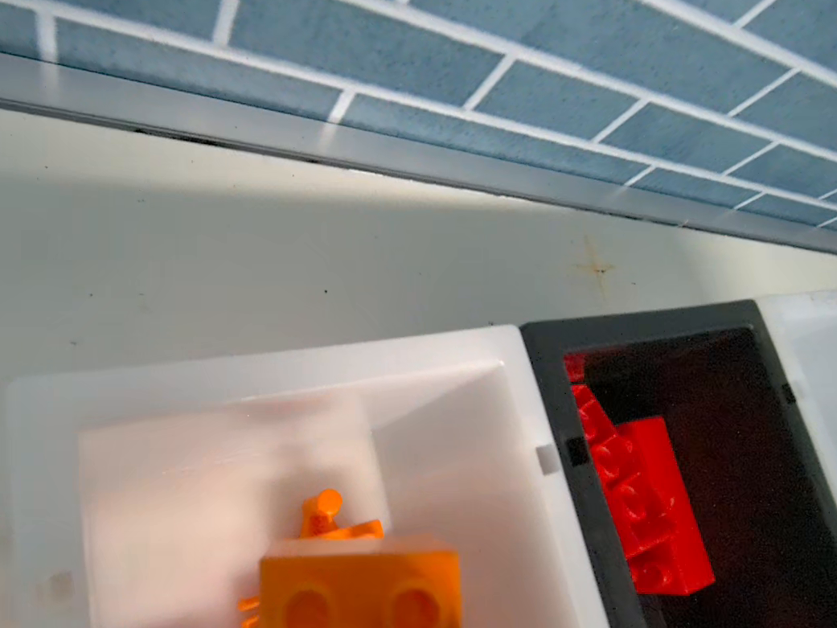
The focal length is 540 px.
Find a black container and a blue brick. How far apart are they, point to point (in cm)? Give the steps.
Black container: pixel (785, 624), depth ≈ 19.8 cm
Blue brick: pixel (293, 25), depth ≈ 21.8 cm
Offset across the image ≈ 28.3 cm
Depth offset = 21.8 - 19.8 = 2.0 cm
Straight-line distance = √(offset across the image² + depth offset²) = √(28.3² + 2.0²) = 28.4 cm
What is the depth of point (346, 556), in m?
0.08
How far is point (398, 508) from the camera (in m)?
0.19
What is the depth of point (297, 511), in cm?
18.5
